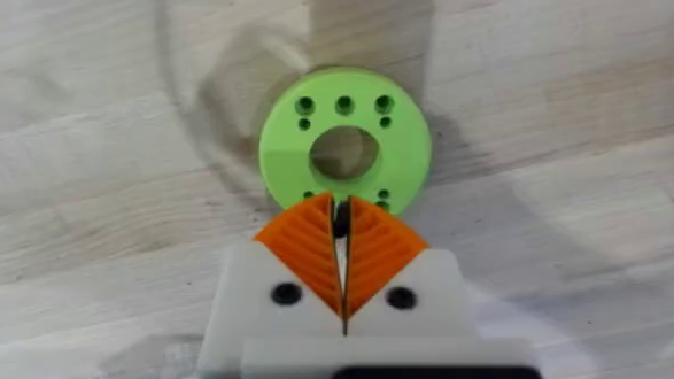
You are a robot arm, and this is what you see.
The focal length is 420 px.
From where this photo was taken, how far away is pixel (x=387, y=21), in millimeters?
205mm.
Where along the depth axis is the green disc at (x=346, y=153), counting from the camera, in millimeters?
234mm.
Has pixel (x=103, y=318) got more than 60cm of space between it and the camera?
No.
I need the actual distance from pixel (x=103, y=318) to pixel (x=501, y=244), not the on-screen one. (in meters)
0.269m.
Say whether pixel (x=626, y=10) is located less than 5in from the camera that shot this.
No.
